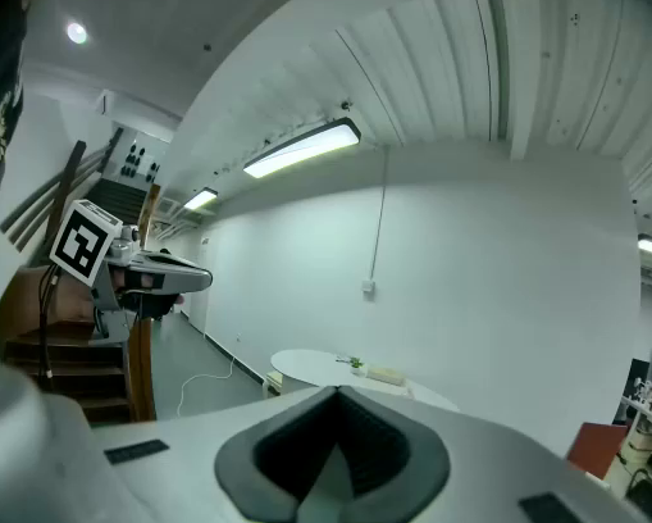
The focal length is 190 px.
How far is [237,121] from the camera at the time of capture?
4.969ft

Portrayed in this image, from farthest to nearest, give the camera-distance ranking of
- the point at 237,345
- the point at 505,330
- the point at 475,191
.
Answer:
the point at 237,345, the point at 475,191, the point at 505,330

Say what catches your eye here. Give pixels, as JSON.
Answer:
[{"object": "point", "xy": [337, 395]}]

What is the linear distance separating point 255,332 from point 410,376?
1719 mm

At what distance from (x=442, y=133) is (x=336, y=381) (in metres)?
1.893

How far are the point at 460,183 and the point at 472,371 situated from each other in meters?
1.229

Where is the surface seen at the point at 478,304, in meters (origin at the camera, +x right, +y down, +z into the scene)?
(0.902, 0.232, 0.937)

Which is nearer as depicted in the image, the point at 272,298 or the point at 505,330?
the point at 505,330

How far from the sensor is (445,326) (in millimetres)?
1021

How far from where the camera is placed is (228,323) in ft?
8.204

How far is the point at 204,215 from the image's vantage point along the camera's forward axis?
13.443ft

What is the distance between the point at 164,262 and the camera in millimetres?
236

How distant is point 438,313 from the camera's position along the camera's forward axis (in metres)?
1.066

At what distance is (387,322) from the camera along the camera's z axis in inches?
49.18

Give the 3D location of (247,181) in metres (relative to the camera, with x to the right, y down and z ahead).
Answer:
(-1.121, -1.167, 2.654)

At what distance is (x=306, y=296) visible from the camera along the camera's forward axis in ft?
5.684

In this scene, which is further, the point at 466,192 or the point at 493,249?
the point at 466,192

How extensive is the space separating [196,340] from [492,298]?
12.672 ft
